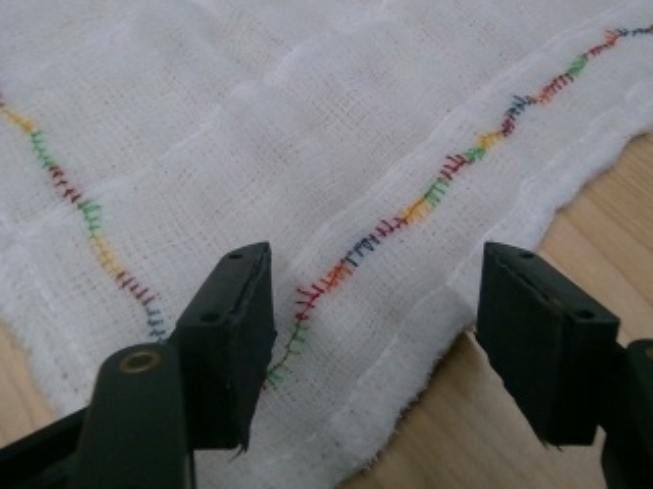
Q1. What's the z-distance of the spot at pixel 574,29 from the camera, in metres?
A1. 0.161 m

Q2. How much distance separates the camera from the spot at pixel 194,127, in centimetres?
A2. 13.2 cm

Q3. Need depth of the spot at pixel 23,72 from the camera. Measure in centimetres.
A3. 13.7 cm

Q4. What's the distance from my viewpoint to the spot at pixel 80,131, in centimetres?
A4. 12.9 cm

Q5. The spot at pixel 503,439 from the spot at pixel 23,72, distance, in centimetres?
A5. 16.9 cm

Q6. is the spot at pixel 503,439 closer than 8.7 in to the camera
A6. yes

